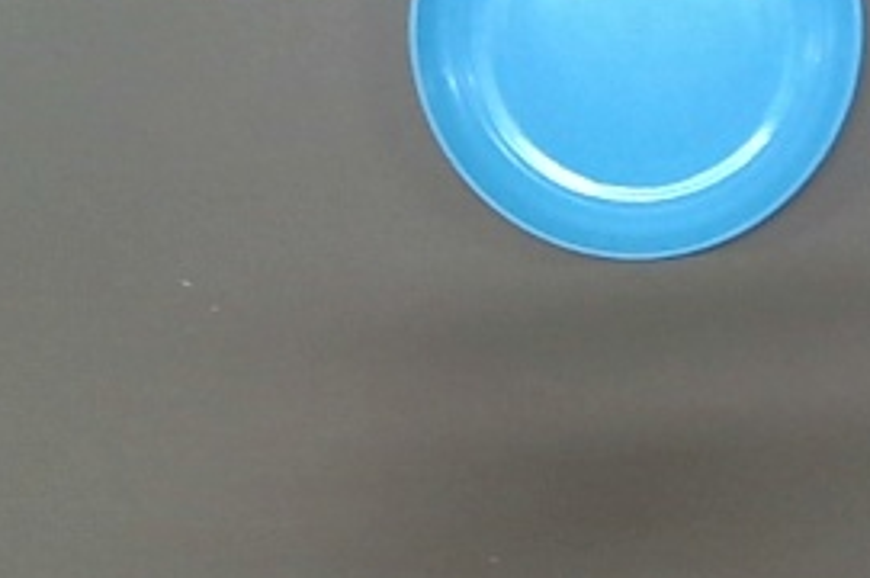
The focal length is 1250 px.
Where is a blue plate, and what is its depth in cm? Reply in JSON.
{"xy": [637, 1], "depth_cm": 55.6}
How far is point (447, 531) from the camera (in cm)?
61.3
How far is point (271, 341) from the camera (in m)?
0.605
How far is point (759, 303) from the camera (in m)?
0.582
